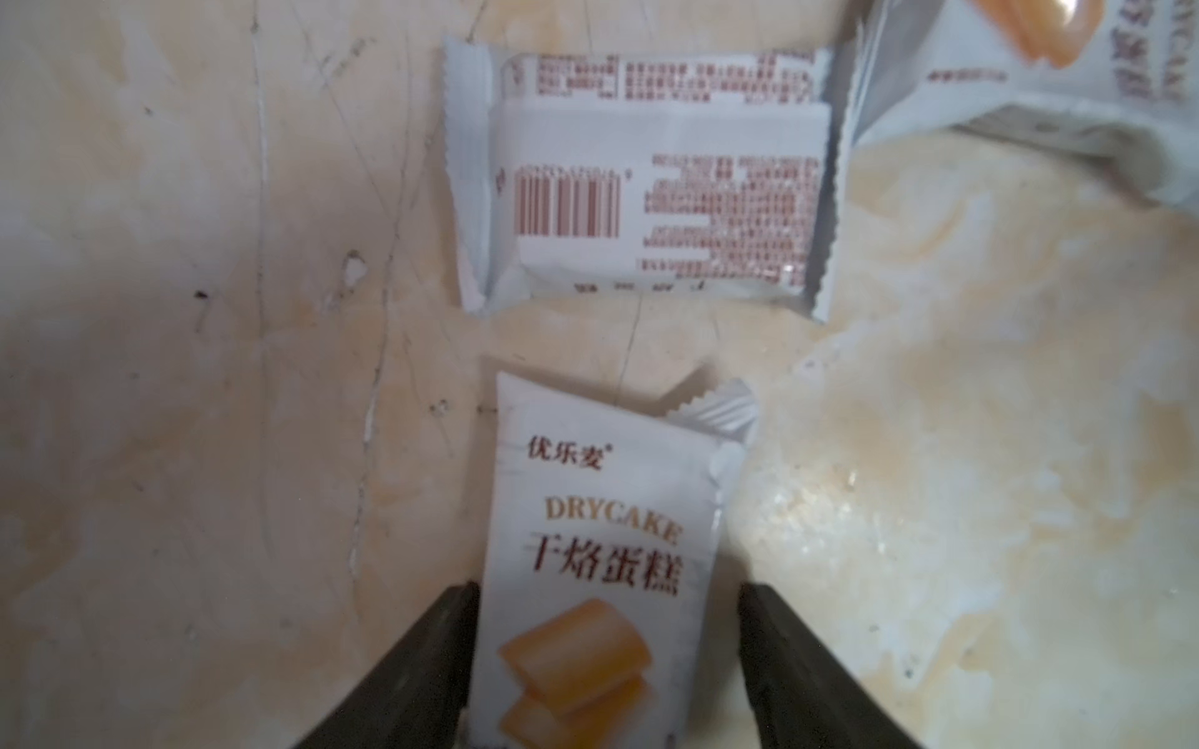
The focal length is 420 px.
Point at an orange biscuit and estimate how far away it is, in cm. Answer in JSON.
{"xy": [597, 518], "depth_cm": 8.0}
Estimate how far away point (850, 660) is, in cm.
9.9
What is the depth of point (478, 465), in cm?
9.8
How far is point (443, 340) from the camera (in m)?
0.097
